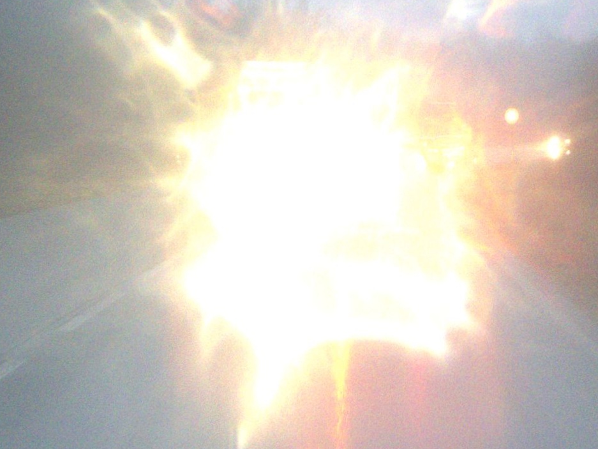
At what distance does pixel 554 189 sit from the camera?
1984 cm

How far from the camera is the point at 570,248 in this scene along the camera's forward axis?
19.7 m

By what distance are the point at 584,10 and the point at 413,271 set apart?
9815mm

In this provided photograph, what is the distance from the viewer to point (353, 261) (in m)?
29.1

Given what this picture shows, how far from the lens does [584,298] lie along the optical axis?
19995 mm

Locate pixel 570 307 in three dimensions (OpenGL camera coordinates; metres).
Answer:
(2.45, -0.74, -19.74)

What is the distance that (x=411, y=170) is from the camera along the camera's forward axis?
29.2 m

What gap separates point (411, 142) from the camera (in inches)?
1155

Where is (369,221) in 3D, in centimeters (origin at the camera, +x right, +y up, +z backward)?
(94, 4, -2913)

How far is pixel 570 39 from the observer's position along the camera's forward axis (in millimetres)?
19655

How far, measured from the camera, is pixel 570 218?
779 inches

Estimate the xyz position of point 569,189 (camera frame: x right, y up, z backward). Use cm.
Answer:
(247, 32, -1986)

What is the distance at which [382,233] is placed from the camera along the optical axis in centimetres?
2904
